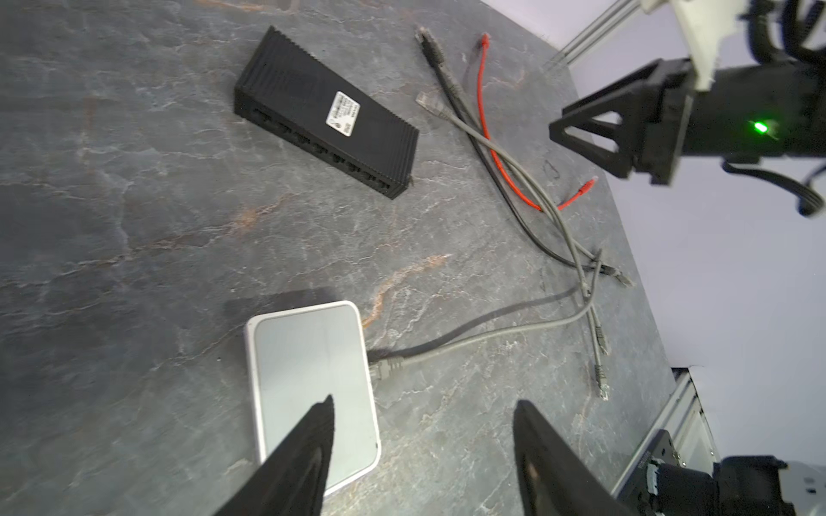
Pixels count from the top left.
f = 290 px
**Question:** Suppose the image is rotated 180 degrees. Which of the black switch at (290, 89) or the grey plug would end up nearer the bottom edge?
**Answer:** The black switch.

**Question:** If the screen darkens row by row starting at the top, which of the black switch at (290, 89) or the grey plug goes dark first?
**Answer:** The black switch.

